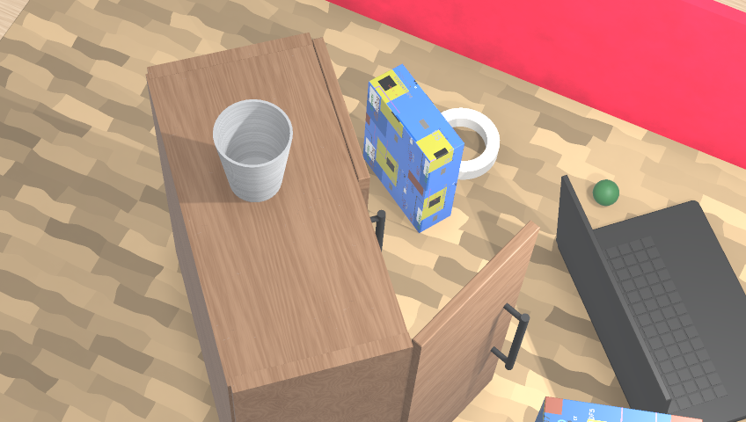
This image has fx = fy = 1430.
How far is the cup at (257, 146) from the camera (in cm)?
163.2
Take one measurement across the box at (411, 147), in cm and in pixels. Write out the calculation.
Physical size ~ 21.5 cm
Endpoints: (368, 88), (452, 203)
Size in pixels = sqrt((452 - 368)**2 + (203 - 88)**2) = 142 px
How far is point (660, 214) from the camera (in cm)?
213.5
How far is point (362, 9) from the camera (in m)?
2.286
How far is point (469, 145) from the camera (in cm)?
219.3
